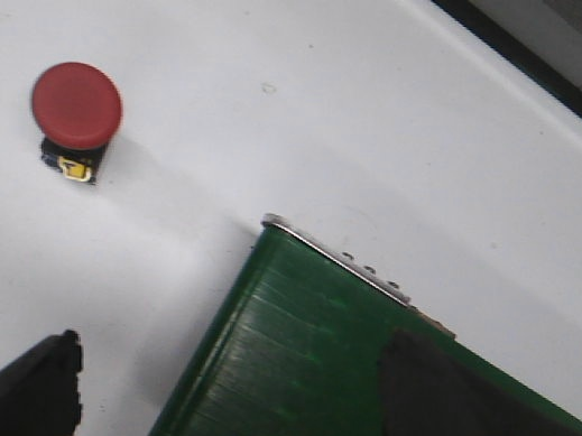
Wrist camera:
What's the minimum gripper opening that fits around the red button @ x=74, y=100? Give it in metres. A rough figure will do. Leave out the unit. 0.04
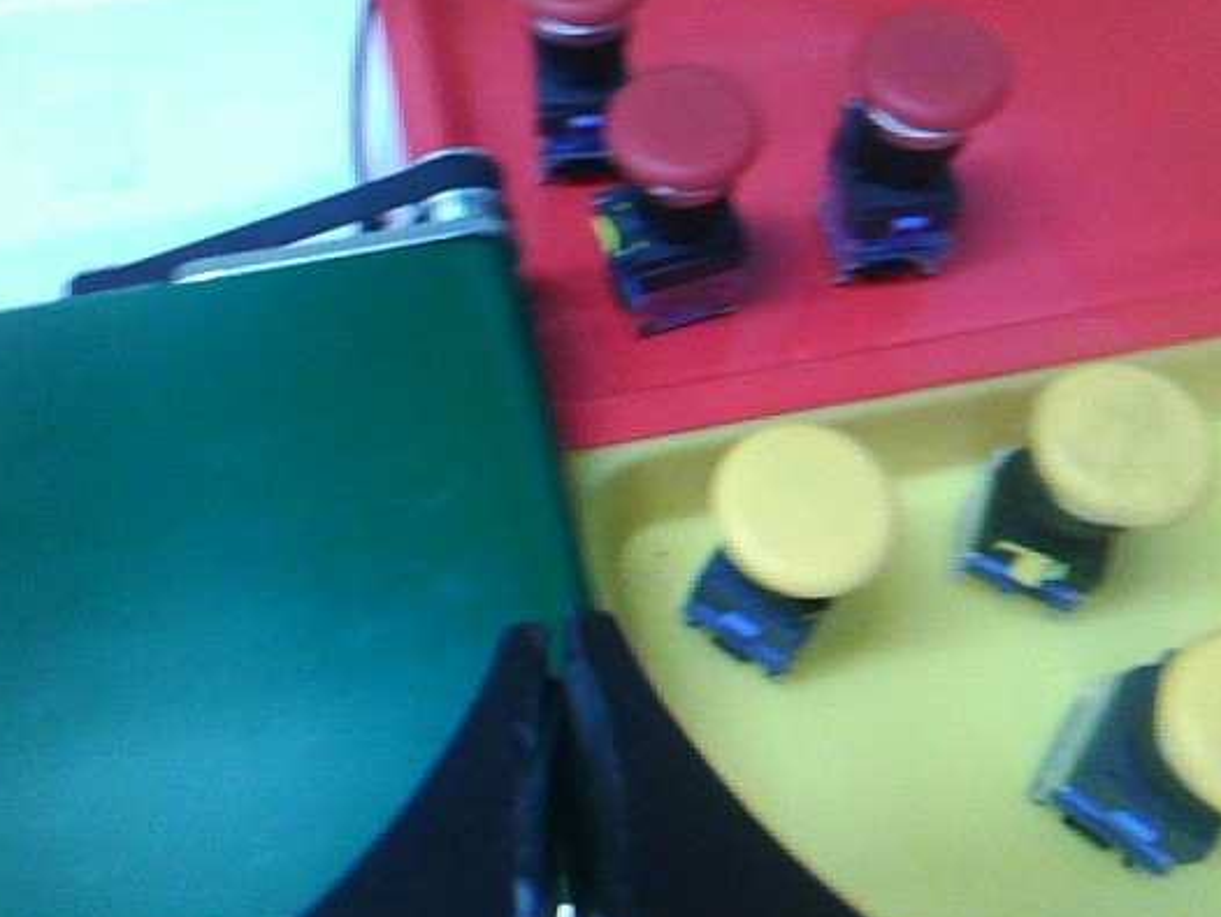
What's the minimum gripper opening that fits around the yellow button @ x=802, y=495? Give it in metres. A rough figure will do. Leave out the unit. 0.04
